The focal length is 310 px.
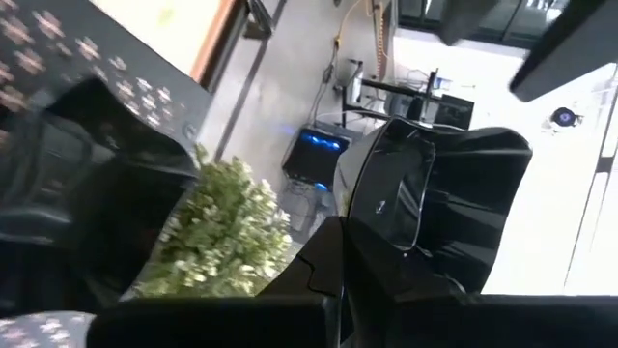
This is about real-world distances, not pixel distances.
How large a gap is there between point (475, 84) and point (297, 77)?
2.177 metres

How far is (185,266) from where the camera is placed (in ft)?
0.734

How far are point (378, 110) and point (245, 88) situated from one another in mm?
2008

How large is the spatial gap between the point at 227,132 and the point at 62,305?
6.191 ft

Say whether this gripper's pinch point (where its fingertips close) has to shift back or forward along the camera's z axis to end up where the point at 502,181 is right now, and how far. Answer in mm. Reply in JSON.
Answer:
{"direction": "forward", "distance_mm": 18}

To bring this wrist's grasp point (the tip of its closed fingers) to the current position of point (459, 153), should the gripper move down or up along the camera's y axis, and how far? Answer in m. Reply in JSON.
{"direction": "up", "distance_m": 0.028}

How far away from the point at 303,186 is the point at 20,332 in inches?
121.12

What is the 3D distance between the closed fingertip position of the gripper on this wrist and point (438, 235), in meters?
0.056

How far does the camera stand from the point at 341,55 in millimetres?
3534

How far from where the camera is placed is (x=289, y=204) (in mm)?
3215

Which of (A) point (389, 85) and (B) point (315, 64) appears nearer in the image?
(B) point (315, 64)

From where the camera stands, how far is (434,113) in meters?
3.464

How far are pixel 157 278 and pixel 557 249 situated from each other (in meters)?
2.996

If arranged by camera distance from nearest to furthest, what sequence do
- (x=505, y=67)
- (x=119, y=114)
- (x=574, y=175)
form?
(x=119, y=114)
(x=574, y=175)
(x=505, y=67)

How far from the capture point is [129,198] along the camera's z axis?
0.541 feet

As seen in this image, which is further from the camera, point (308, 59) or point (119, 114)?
point (308, 59)

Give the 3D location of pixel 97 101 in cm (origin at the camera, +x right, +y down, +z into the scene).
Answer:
(-10.3, -3.5, 14.7)

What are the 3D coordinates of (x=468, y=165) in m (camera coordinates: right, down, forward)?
(0.064, -0.004, 0.131)

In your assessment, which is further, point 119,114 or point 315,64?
point 315,64

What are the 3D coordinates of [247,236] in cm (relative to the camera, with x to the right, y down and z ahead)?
(-5.6, 5.0, 26.0)

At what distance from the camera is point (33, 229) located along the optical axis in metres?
0.138

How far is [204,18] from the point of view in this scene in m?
0.401

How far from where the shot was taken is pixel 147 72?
0.571 feet

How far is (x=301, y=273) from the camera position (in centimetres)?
6.6

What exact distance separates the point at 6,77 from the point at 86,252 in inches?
3.27

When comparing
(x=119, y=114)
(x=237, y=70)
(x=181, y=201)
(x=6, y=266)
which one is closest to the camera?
(x=6, y=266)

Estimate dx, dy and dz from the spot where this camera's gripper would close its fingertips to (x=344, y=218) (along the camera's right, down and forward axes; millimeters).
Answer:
(-1, -4, -6)
